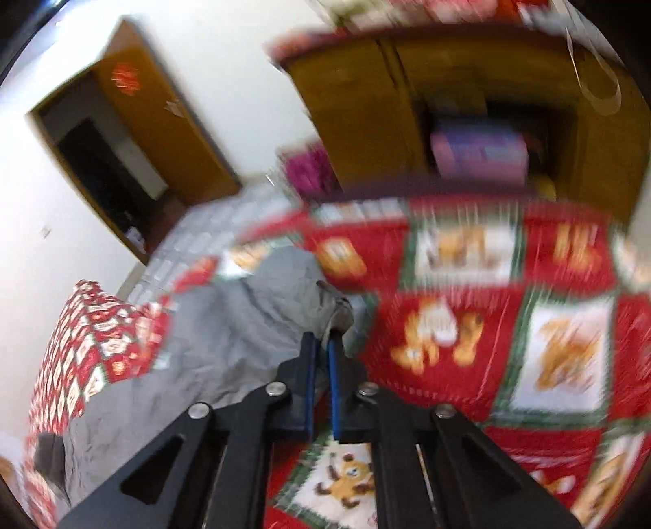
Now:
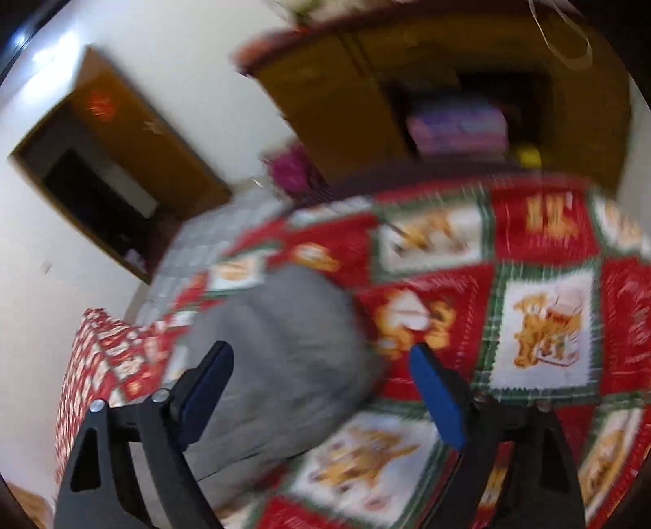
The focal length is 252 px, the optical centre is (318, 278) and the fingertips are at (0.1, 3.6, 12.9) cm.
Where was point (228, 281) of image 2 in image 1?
[240, 269]
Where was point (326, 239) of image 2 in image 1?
[355, 238]
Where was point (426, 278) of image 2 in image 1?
[458, 290]
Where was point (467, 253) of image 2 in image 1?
[498, 270]
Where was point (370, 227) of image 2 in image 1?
[405, 231]
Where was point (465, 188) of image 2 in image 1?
[502, 206]
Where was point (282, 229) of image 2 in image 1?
[306, 222]
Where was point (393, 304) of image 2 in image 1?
[424, 313]
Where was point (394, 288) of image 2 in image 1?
[426, 296]
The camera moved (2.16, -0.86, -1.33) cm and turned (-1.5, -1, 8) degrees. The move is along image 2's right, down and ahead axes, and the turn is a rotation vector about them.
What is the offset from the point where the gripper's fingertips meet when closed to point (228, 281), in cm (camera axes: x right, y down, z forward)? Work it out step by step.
Same point in image 1: (240, 269)
Lens distortion: too large to triangulate
Estimated depth: about 25.7 cm
Right of the camera: about -9.6 cm
Down from the camera: about 0.3 cm
Offset = (right, down, depth) - fingertips = (-9.6, 0.3, 25.7) - (0.1, 3.6, 12.9) = (-9.7, -3.3, 12.8) cm
Is that point where the fingertips would close? no
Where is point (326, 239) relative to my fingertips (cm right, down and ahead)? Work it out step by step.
Same point in image 1: (355, 238)
Lens distortion: small
Corrected for the turn = (355, 238) rotated by (1.5, 1, -8) degrees = (353, 226)
Disparity in x = 353 - 326 = 27 px
Pixels from centre = 353 - 318 = 35 px
Depth = (focal length * move right - pixels from centre * move ahead) / disparity = (252 * 2.16 - 35 * (-1.33)) / 27 = (544.32 - (-46.55)) / 27 = 590.87 / 27 = 21.9 cm
Right of the camera = (x - centre x) * depth / focal length = (326 - 318) * 21.9 / 252 = 0.7 cm
Down from the camera = (y - centre y) * depth / focal length = (239 - 278) * 21.9 / 252 = -3.4 cm
Offset = (right, down, depth) - fingertips = (0.7, -3.4, 21.9) - (0.1, 3.6, 12.9) = (0.6, -7.0, 9.0) cm
Is that point where the fingertips would close? no
